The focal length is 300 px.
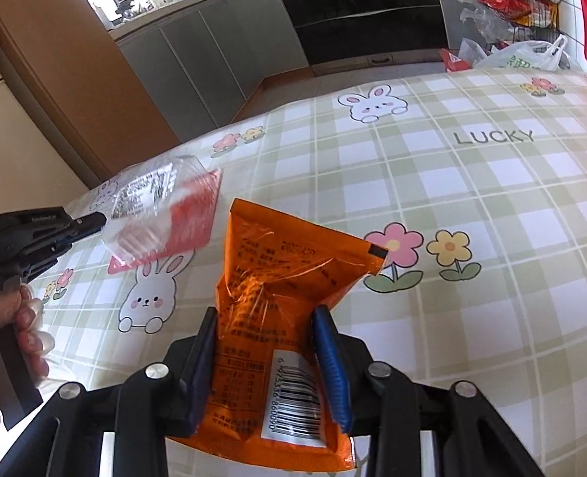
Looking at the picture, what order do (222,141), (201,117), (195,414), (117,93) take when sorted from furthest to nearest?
(201,117) → (117,93) → (222,141) → (195,414)

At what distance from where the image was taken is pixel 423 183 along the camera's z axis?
0.22m

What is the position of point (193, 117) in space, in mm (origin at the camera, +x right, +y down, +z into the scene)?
(-425, -530, 1163)

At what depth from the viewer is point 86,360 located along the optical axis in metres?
0.21

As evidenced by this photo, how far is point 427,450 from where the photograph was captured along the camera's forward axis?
10.6 centimetres

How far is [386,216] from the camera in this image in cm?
20.9

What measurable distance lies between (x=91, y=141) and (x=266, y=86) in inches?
55.37

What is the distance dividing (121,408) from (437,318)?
0.16 metres

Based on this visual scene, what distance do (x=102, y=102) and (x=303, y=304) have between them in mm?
861

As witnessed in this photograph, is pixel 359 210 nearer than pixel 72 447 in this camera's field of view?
No

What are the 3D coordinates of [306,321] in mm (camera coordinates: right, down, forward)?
(6, 34, 119)

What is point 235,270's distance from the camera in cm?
12.3

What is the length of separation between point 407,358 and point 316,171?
0.18 m

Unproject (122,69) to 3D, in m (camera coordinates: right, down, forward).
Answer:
(-0.516, -0.533, 0.694)

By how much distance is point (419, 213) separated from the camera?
0.20 metres

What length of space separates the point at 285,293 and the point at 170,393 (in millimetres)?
64

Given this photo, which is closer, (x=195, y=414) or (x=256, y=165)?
(x=195, y=414)

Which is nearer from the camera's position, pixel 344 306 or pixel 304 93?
pixel 344 306

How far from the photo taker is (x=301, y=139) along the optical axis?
317mm

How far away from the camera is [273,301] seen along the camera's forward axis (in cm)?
11.6

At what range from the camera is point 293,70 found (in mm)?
1726

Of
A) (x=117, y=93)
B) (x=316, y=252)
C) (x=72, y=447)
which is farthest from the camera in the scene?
(x=117, y=93)

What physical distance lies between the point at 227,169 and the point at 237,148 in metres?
0.04
